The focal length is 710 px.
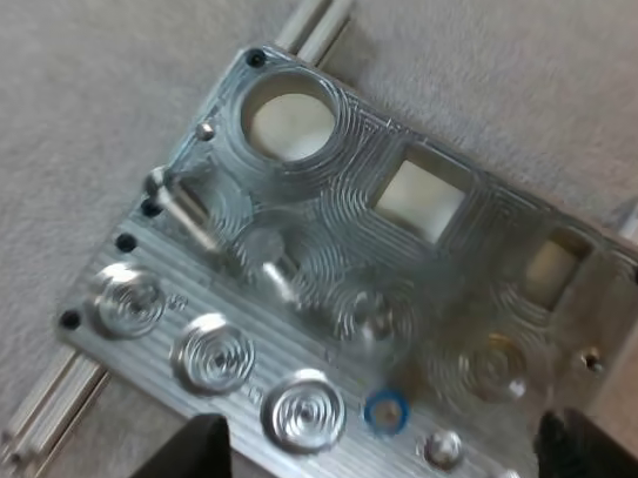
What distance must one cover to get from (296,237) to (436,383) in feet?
0.31

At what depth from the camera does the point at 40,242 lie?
1.345ft

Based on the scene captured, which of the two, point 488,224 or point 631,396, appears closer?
point 488,224

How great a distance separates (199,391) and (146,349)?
0.106 ft

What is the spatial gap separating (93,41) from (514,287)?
0.28 m

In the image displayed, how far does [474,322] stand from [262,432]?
0.361 feet

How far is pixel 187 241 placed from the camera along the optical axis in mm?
347

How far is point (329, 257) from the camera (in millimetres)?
341

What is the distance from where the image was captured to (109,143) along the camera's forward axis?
41.9 centimetres

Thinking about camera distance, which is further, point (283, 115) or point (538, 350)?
point (283, 115)

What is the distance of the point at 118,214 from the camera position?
0.41 metres

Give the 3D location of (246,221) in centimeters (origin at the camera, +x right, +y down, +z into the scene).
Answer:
(-3.5, -0.8, 34.7)

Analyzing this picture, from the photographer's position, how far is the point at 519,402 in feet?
1.05

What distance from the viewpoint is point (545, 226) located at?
0.34 meters

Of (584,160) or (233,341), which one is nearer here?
(233,341)

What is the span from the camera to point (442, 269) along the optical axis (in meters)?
0.34

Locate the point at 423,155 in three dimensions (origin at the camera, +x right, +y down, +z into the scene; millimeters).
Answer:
(51, -41, 349)

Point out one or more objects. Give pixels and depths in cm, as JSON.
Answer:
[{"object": "fixture", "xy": [432, 260], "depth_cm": 33.7}]
